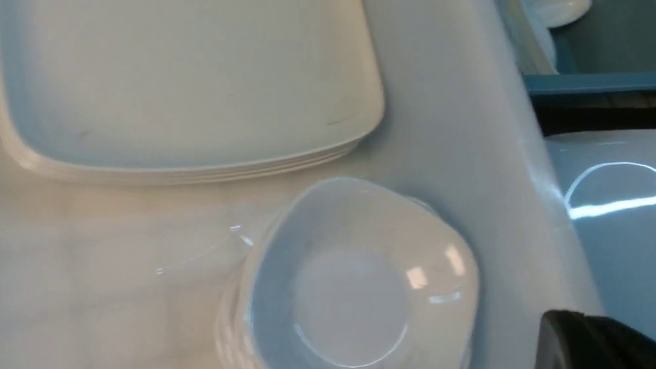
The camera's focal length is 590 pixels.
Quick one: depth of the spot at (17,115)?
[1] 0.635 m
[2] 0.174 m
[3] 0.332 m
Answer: [3] 0.332 m
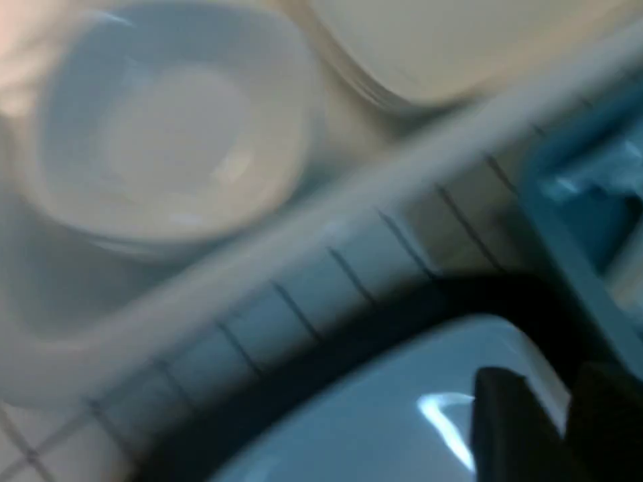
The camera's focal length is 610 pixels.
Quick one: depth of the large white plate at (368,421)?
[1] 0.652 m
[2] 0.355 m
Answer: [2] 0.355 m
